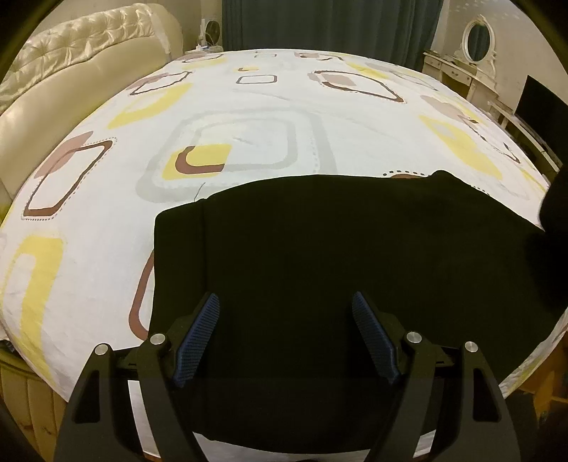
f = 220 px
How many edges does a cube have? A cube has twelve edges.
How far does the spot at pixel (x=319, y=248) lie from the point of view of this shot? About 0.145 meters.
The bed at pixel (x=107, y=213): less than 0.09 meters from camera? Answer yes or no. No.
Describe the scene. A bedroom is seen from a gripper's camera, with its dark fingers at the bottom edge. A piece of black fabric lies on a bed covered in a white sheet with yellow, grey and brown shapes. Behind the bed are a dark curtain and a white dressing table.
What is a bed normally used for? Sleeping and resting
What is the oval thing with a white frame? It is a mirror on a white dressing table.
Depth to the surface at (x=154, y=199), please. About 0.206 meters.
